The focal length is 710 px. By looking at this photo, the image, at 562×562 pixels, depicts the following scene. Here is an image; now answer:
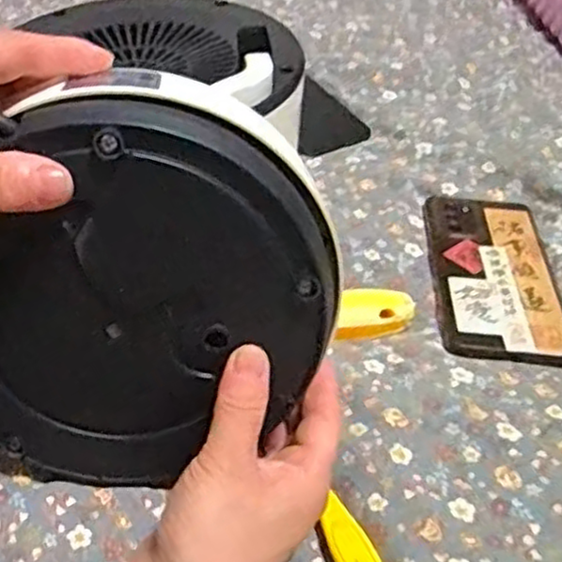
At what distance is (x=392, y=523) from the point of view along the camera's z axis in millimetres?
348

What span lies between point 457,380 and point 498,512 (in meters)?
0.093

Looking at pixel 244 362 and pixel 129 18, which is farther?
pixel 129 18

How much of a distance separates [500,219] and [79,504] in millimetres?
370

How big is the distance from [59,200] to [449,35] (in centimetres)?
65.7

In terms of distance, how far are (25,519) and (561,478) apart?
10.40 inches

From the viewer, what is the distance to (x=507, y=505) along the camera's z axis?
355 mm

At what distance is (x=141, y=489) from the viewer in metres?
0.365

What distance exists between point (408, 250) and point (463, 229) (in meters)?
0.046

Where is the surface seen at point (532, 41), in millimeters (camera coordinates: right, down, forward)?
(266, -258, 843)

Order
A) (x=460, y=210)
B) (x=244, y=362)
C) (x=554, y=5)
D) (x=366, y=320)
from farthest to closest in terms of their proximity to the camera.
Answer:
(x=554, y=5) → (x=460, y=210) → (x=366, y=320) → (x=244, y=362)

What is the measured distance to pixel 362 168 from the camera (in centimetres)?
60.1

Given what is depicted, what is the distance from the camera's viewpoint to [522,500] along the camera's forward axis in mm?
356

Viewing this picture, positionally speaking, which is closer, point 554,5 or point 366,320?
point 366,320

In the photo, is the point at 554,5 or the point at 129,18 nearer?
the point at 129,18

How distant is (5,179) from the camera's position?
0.256 metres

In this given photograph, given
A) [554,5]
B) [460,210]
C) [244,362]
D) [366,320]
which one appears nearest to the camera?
[244,362]

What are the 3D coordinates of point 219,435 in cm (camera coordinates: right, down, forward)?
(-2.8, 6.9, 31.1)

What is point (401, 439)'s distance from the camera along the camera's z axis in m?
0.382

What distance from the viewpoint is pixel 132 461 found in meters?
0.354

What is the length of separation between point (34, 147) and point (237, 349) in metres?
0.125

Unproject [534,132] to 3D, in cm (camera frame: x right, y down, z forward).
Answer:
(21.1, -12.5, 65.6)

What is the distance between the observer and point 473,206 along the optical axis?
570 mm
